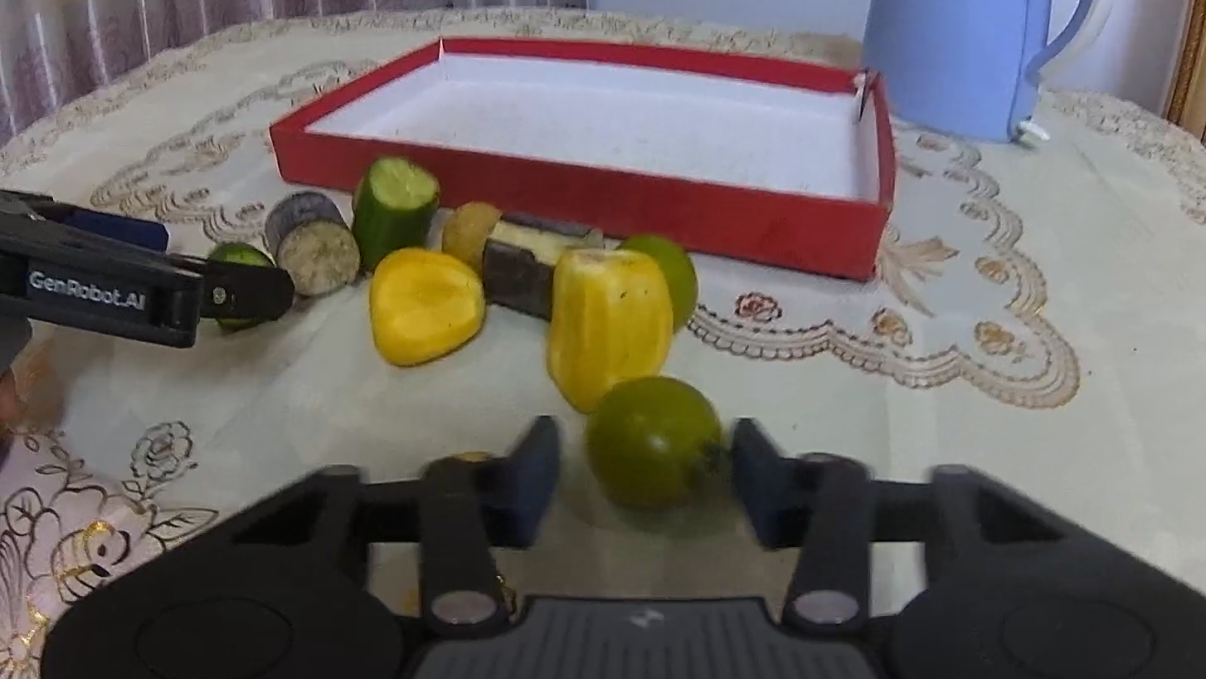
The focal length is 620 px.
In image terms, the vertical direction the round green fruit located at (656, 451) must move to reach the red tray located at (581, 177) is up.
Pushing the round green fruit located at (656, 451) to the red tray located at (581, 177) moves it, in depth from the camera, farther
